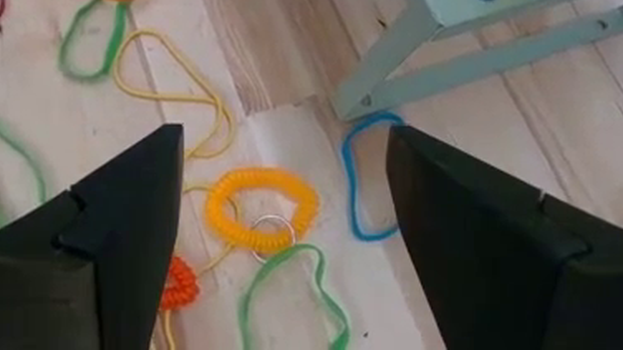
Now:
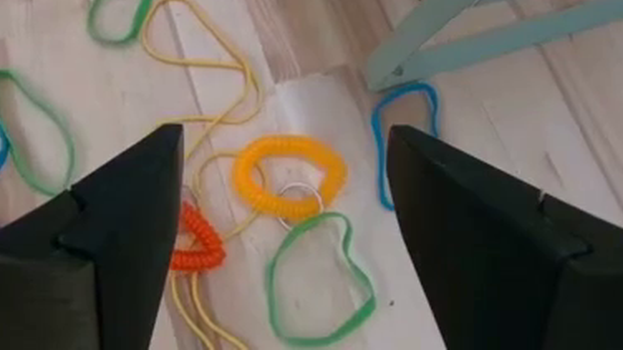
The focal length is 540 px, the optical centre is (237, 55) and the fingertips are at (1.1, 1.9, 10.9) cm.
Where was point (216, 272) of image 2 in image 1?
[189, 309]
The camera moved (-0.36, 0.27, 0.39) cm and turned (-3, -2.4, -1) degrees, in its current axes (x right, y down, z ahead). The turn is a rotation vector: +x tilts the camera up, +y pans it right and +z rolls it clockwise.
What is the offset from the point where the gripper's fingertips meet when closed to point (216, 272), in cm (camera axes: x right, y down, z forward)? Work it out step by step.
Match in image 1: (189, 309)
Lens distortion: small
Corrected for the turn = (189, 309) rotated by (3, 2.4, 1) degrees = (208, 274)
Disparity in x = 208 - 216 = -8 px, too small to triangulate
Depth by eye ~ 26.6 cm
Right of the camera = (x - centre x) * depth / focal length = (216 - 237) * 26.6 / 540 = -1.0 cm
Down from the camera = (y - centre y) * depth / focal length = (272 - 55) * 26.6 / 540 = 10.7 cm
Offset = (right, down, depth) - fingertips = (-1.0, 10.7, 26.6) - (1.1, 1.9, 10.9) = (-2.1, 8.8, 15.7) cm
Would closing now pinch that exact spot? no
